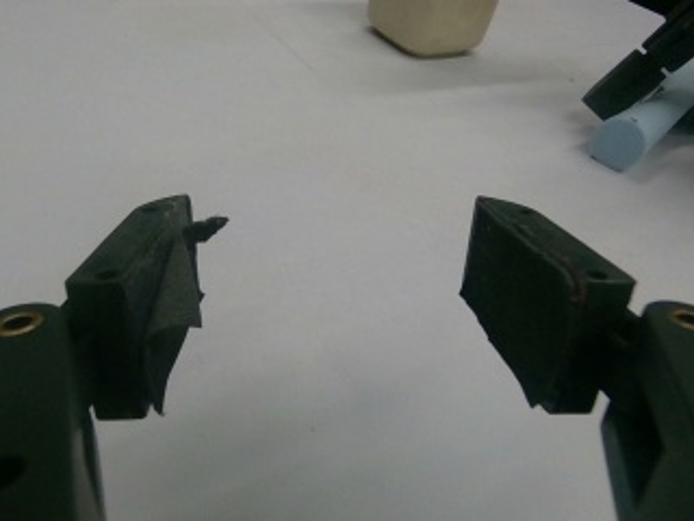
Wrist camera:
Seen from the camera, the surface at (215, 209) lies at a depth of 21 cm.
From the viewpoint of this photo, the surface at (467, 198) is 25 cm away.
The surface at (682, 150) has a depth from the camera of 34 cm.
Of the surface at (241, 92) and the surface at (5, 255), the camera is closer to the surface at (5, 255).
